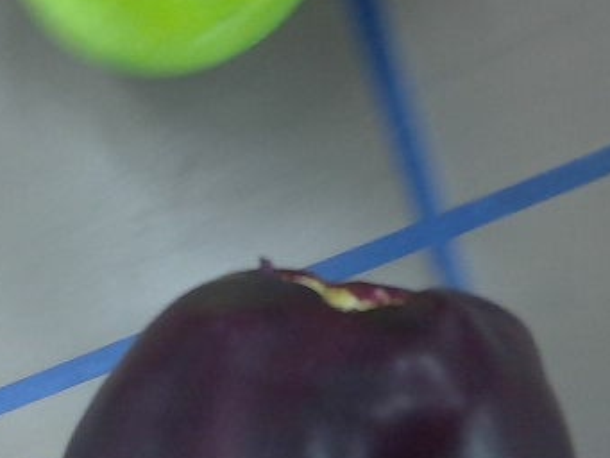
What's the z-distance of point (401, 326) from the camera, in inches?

Point (401, 326) sits about 5.3 inches away.

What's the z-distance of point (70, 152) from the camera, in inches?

Point (70, 152) sits about 10.0 inches away.

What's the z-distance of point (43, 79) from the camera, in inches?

Point (43, 79) sits about 9.6 inches away.

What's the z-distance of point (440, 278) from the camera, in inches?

Point (440, 278) sits about 11.5 inches away.

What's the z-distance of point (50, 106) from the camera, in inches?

Point (50, 106) sits about 9.7 inches away.

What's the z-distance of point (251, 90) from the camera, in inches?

Point (251, 90) sits about 10.0 inches away.

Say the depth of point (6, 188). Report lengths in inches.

10.0 inches or so.

